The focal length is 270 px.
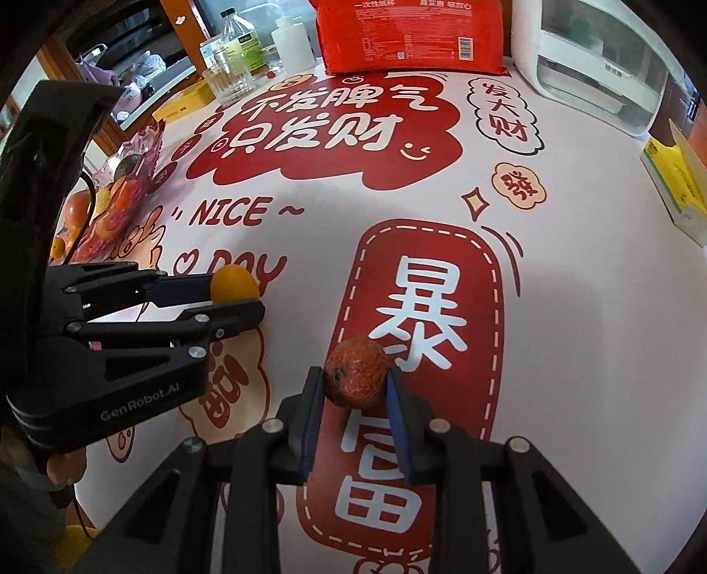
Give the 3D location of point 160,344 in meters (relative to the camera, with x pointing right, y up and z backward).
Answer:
(-0.079, -0.016, -0.089)

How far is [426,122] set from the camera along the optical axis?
8.71 inches

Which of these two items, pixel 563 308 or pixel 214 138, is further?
pixel 214 138

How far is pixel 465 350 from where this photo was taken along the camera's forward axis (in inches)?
5.38

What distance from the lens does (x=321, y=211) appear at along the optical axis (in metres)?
0.191

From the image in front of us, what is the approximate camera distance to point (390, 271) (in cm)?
16.2

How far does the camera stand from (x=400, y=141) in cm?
21.2

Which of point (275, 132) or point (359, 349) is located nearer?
point (359, 349)

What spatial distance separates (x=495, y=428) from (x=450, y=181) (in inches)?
6.85

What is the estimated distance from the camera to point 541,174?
0.575 feet

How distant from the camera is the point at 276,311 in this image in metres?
0.165

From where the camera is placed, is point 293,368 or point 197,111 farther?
point 197,111

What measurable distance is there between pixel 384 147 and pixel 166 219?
9.42 inches

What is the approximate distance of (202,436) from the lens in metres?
0.140

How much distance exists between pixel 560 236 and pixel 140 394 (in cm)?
24.9

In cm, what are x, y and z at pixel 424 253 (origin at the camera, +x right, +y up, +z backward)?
(4.4, 3.2, -16.3)

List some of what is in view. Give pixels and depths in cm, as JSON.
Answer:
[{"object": "red fruit", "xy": [357, 378], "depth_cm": 10.8}]

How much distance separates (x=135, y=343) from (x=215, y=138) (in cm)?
34.2
